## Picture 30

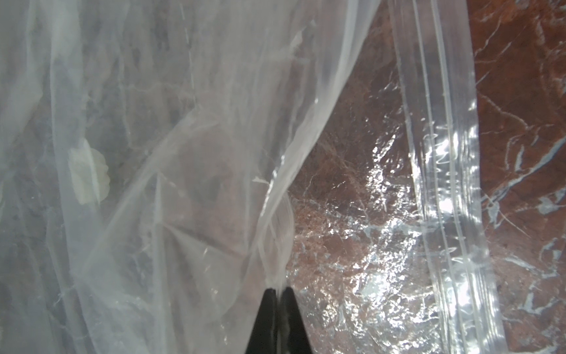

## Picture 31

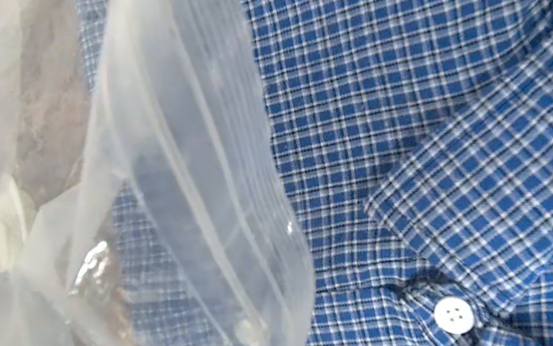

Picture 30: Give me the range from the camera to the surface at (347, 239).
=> ~0.140 metres.
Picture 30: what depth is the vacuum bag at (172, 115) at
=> ~0.163 metres.
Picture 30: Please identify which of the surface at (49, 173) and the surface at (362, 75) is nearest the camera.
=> The surface at (362, 75).
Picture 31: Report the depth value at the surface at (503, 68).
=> ~0.133 metres.
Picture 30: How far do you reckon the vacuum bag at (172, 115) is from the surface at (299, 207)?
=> ~0.112 metres.
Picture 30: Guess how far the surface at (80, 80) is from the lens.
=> ~0.177 metres.
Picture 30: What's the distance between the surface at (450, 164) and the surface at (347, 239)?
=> ~0.069 metres.
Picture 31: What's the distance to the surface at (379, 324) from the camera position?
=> ~0.151 metres.
